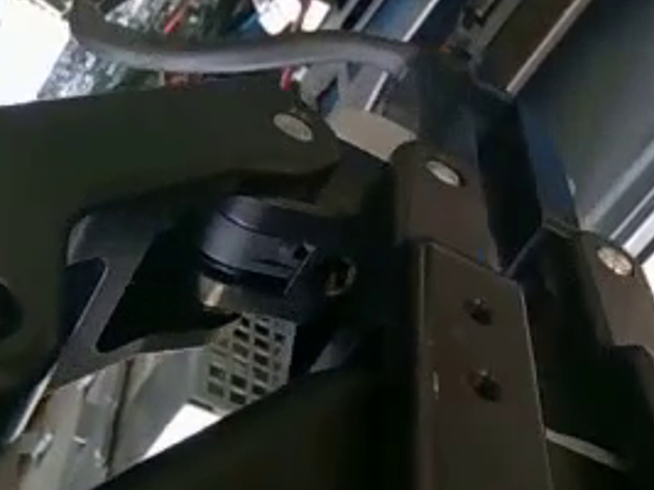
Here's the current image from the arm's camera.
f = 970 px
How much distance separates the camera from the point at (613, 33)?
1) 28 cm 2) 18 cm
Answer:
1)
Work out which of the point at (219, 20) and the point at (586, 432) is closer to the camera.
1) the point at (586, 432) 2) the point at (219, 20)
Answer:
1)
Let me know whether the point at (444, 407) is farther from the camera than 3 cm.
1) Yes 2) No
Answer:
1)
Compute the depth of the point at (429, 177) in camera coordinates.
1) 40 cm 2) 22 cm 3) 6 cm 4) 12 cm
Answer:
4)
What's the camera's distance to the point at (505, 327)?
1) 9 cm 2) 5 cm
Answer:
1)
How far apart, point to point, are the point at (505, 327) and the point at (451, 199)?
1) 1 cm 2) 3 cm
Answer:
2)
